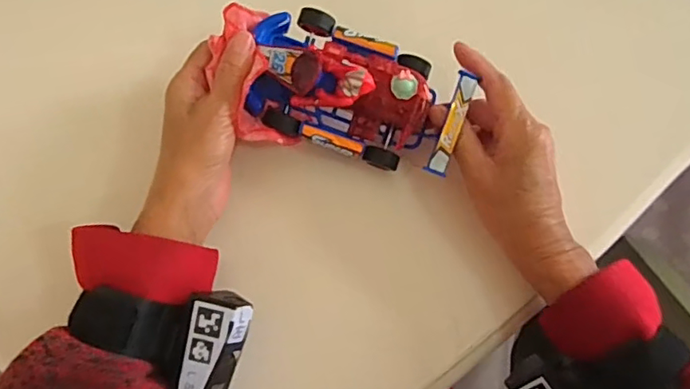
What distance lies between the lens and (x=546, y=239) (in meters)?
0.330

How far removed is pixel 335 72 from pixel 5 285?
0.864 ft

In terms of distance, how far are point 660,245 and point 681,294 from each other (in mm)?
100

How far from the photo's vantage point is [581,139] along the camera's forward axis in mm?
554

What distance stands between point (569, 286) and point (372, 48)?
7.49 inches

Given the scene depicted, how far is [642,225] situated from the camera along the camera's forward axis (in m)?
0.746

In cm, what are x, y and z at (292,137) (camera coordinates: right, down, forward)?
(-3.5, -3.8, 36.2)

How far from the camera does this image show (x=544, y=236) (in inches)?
13.00

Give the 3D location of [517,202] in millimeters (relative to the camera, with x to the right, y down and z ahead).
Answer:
(104, 5, 333)

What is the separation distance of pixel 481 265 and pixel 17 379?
0.284 m

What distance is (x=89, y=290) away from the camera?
30.2 cm

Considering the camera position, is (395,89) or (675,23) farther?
(675,23)

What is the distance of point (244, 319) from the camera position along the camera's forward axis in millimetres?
302

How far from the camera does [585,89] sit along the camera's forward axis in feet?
1.754

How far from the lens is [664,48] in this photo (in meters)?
0.468

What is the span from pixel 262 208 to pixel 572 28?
0.354 m

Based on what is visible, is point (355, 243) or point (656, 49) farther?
point (656, 49)

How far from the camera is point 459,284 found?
1.200ft

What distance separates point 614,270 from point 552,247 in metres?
0.037

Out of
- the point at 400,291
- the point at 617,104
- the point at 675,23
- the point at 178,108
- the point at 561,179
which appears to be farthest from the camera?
the point at 561,179

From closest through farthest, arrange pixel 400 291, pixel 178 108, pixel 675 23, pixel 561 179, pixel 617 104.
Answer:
pixel 178 108
pixel 400 291
pixel 675 23
pixel 617 104
pixel 561 179

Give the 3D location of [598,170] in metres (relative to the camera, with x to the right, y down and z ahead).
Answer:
(0.251, -0.024, 0.549)
